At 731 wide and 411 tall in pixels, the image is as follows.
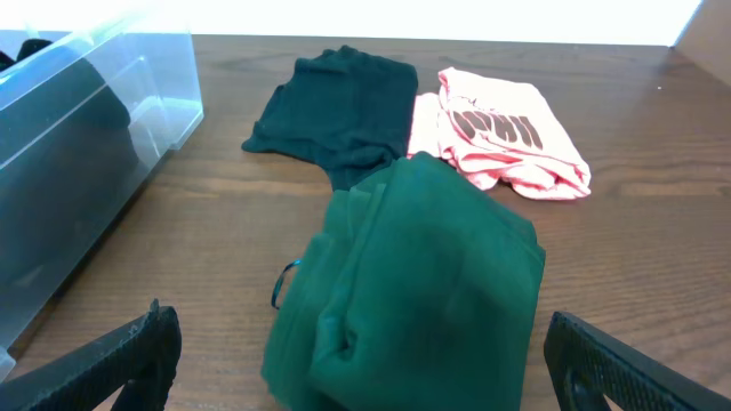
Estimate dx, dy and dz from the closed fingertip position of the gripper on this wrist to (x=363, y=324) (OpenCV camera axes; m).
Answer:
(0.001, 0.018, 0.069)

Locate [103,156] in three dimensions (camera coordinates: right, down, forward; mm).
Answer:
(-182, -33, 258)

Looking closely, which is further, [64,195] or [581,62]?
[581,62]

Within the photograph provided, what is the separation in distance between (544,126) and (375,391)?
0.29 m

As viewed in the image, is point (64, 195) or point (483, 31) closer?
point (64, 195)

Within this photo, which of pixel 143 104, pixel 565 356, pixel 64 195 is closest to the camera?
pixel 565 356

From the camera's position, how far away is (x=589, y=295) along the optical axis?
10.28 inches

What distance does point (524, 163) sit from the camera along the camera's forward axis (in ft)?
1.00

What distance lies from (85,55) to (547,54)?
56.6cm

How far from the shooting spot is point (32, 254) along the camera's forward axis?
0.21 metres

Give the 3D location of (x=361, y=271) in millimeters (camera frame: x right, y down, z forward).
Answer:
(0, 32, 176)

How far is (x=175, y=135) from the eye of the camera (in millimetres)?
349

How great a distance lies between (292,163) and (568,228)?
0.25 meters

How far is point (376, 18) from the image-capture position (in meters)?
0.55

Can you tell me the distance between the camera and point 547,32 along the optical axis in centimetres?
57.6

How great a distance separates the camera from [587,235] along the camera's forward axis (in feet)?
0.98

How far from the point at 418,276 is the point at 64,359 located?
144 mm

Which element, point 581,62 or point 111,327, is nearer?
point 111,327

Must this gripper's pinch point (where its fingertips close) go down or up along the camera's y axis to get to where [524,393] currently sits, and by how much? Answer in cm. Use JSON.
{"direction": "down", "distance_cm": 7.5}

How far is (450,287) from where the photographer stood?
0.19m

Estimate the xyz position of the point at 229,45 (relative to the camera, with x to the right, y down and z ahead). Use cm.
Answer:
(-19.0, -22.7, 52.6)

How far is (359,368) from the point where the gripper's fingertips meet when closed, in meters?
0.07

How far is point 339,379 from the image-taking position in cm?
15.5

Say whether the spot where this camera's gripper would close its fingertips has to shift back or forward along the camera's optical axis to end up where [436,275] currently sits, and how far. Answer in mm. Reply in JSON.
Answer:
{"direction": "forward", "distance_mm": 95}

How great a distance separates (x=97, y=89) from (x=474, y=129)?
281 millimetres

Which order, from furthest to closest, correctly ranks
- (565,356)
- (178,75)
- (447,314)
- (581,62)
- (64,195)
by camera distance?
(581,62) → (178,75) → (64,195) → (447,314) → (565,356)

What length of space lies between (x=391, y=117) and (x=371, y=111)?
2.1 centimetres
